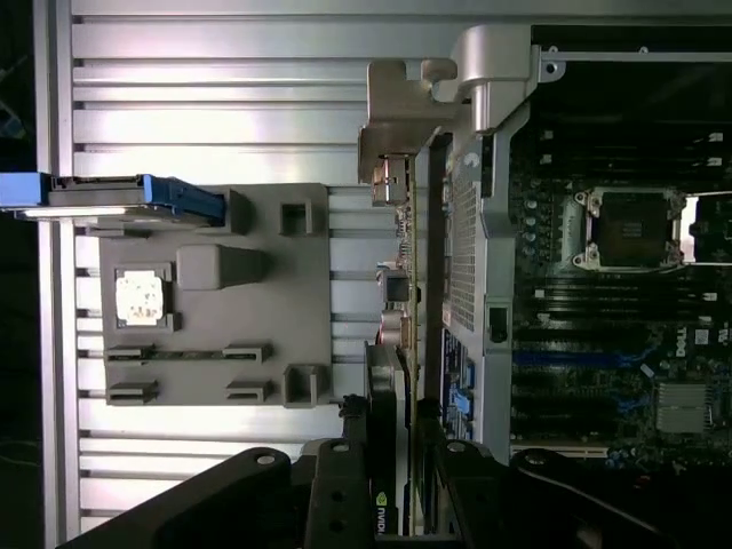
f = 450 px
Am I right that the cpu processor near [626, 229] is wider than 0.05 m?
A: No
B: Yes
B: Yes

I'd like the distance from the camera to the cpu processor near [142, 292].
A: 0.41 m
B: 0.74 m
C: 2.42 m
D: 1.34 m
A: 0.41 m

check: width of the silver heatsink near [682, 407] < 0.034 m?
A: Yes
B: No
B: No

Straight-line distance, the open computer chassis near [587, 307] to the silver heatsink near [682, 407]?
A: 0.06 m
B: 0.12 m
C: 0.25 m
B: 0.12 m

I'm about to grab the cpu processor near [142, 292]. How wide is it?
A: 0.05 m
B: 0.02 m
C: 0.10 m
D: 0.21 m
A: 0.05 m

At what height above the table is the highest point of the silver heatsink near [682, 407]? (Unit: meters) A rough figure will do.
0.02 m

